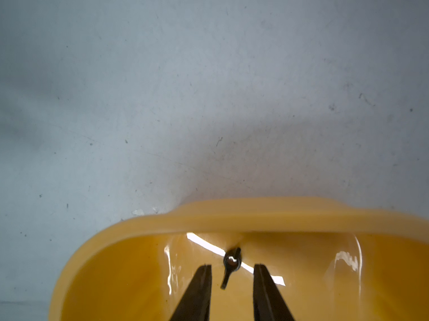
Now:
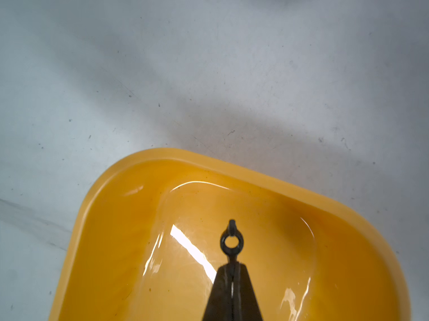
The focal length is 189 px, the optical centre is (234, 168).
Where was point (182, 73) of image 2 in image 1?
[138, 93]
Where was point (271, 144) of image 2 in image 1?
[272, 137]
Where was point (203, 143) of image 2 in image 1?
[192, 166]
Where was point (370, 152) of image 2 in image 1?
[402, 98]
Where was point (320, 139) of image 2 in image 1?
[331, 106]
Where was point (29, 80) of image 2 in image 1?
out of view
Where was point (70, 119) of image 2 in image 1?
[38, 196]
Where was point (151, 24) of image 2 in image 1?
[81, 49]
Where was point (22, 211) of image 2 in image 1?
[32, 308]
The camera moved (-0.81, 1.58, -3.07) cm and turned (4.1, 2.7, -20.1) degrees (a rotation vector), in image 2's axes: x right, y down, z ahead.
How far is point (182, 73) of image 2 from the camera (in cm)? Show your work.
Same point in image 1: (138, 93)
Lens distortion: small, but non-square pixels can throw off triangulation
Depth ≈ 15.6 cm
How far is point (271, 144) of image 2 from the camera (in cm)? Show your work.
Same point in image 1: (272, 137)
Lens distortion: small
Without the rotation = (272, 137) rotated by (-4.1, -2.7, 20.1) degrees = (269, 164)
Parallax in y = 164 − 144 = 20 px
Pixels from centre = 164 − 168 = -4 px
Depth = (focal length × move down − pixels from centre × move ahead) / parallax = (189 × 1.58 − (-4) × (-3.07)) / 20 = (298.62 − 12.28) / 20 = 286.34 / 20 = 14.3 cm
